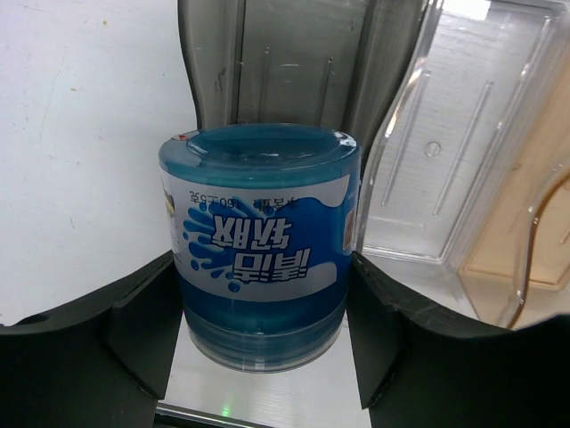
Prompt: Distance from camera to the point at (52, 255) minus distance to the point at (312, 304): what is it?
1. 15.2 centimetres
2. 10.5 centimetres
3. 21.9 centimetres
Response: 1.

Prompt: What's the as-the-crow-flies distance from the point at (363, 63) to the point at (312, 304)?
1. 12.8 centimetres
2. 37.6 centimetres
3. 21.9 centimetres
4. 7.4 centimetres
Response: 1.

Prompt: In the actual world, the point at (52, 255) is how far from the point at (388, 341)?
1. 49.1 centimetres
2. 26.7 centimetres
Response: 2.

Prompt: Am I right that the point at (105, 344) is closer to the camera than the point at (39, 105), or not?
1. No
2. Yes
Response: 2.

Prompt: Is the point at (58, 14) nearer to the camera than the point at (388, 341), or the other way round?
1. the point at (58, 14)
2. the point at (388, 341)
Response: 2.

